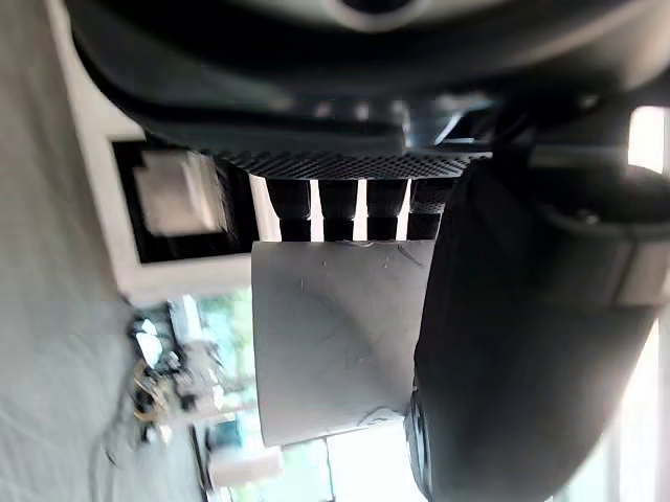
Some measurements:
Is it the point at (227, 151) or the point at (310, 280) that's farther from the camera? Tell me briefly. Looks like the point at (310, 280).
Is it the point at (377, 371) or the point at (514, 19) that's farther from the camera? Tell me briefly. Looks like the point at (377, 371).
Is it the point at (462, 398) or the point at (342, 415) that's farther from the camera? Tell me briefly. Looks like the point at (342, 415).
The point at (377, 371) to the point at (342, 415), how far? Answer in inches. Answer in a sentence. I'd say 0.6 inches.
